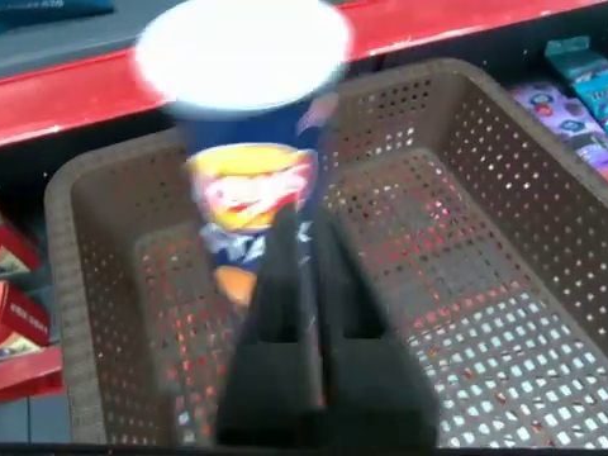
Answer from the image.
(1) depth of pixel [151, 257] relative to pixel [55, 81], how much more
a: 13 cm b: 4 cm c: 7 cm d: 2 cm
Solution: c: 7 cm
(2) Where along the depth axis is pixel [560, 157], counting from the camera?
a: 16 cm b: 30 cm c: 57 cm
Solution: b: 30 cm
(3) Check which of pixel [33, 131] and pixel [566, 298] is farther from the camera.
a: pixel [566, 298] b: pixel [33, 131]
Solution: a: pixel [566, 298]
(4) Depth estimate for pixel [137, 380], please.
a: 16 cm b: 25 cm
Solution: b: 25 cm
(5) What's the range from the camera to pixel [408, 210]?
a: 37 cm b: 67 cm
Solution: a: 37 cm
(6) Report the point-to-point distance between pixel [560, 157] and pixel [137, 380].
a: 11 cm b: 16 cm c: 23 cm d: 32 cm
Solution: d: 32 cm
